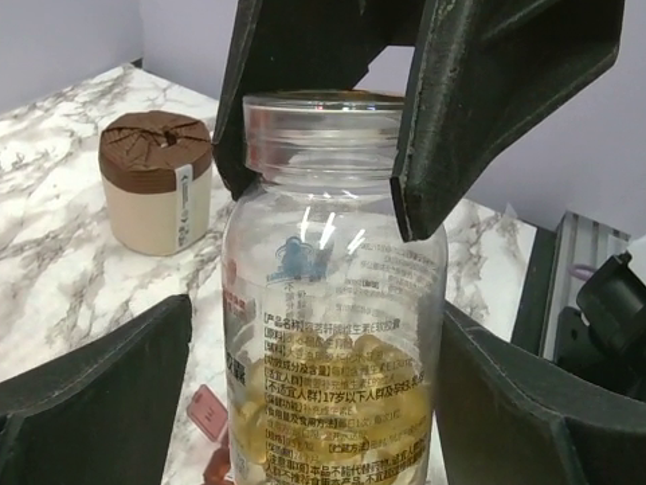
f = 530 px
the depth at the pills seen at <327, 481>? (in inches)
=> 4.3 in
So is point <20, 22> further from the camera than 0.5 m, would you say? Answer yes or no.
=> yes
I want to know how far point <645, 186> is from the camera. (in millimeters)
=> 687 mm
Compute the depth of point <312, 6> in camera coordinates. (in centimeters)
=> 12.6 cm
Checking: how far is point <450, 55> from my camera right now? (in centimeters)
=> 9.0 cm
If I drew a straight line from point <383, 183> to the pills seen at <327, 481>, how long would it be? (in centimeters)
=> 6.3 cm
